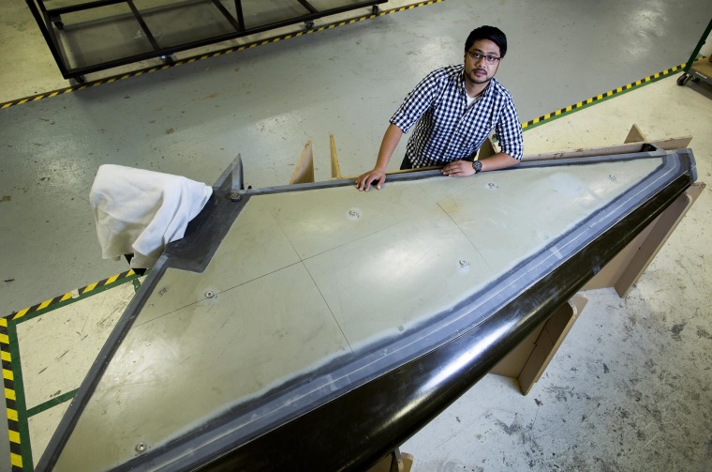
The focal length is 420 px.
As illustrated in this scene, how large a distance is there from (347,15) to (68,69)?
2946 millimetres

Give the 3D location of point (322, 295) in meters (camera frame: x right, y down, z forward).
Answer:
(-0.11, 0.20, 1.42)

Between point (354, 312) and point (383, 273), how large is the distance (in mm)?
194

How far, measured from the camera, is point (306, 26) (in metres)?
4.64

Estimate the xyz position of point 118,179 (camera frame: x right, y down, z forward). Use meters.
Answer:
(-0.82, -0.20, 1.44)

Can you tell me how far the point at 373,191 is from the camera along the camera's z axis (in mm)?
1776

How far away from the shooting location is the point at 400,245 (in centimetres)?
159

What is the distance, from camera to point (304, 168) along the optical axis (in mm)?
2127

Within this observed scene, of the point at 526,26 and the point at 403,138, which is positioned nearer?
the point at 403,138

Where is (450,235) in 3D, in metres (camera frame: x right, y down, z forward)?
(0.37, 0.00, 1.64)

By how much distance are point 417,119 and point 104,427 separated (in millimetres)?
1645

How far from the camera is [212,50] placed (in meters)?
4.32

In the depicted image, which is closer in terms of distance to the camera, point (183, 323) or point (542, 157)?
point (183, 323)

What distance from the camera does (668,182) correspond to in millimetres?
1967

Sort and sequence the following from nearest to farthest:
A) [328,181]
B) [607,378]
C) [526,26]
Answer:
[328,181] → [607,378] → [526,26]

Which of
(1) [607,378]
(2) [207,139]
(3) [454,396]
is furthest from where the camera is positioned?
(2) [207,139]

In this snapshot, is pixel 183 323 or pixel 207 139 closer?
pixel 183 323

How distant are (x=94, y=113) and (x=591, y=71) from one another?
15.7ft

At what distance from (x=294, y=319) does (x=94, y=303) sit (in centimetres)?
172

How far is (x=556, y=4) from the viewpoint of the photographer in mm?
5344

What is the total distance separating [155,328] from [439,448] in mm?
1450

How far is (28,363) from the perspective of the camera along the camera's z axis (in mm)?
2207

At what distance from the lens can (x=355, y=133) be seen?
349cm
